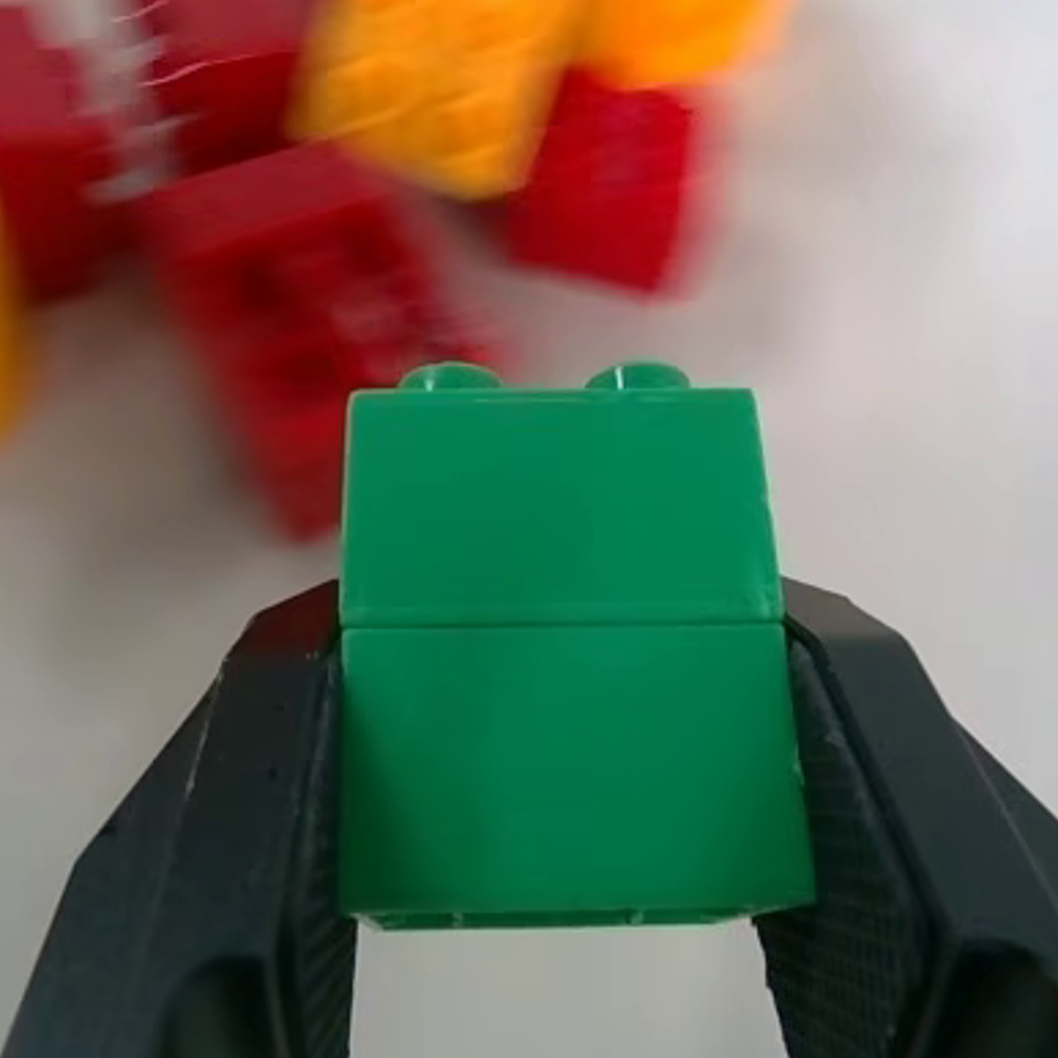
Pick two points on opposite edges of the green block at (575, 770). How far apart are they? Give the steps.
Real size ≈ 2.0 cm
Edges: (574, 626), (577, 921)
Size in the image = √((577 - 574)² + (921 - 626)²) = 295 px
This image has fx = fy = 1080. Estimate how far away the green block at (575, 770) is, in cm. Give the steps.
Distance from the camera = focal length · real size / size in the image = 1080 · 2.0 / 295 = 7.3 cm
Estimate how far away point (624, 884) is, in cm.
7.2
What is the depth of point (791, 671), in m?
0.078
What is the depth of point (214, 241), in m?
0.138
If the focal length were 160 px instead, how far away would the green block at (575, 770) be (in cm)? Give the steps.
Distance from the camera = focal length · real size / size in the image = 160 · 2.0 / 295 = 1.1 cm
